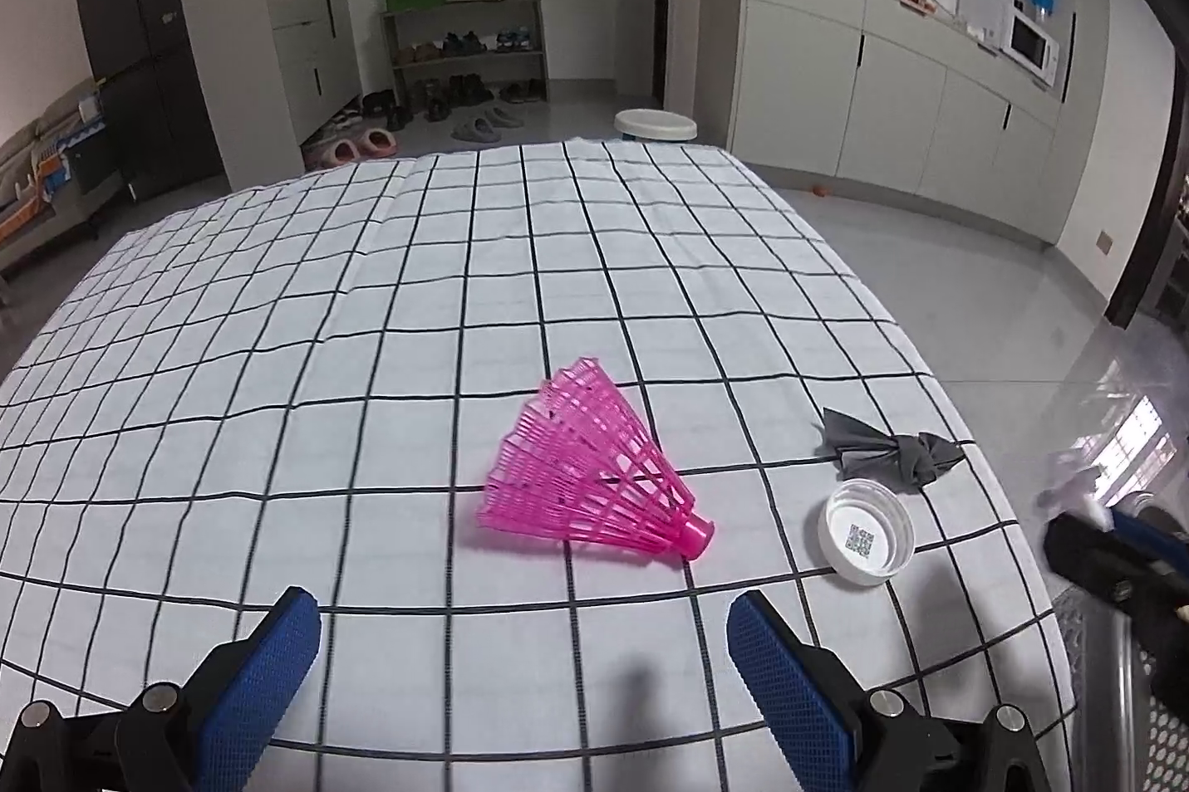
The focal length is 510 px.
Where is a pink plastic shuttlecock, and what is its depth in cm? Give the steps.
Location: (596, 485)
Edges: (592, 544), (616, 387)
Size in pixels = √((616 − 592)² + (544 − 387)²) = 159 px
Actual size ≈ 5.1 cm
Depth = focal length × actual size ÷ size in pixels = 510 × 5.1 ÷ 159 = 16.4 cm
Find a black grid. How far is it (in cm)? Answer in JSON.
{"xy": [359, 359], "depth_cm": 23.2}
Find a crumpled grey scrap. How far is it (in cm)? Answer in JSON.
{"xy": [891, 452], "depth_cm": 16.6}
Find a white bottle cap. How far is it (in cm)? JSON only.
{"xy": [867, 543], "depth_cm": 15.6}
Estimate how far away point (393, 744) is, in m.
0.127
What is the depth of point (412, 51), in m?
1.975
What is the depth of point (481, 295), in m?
0.260
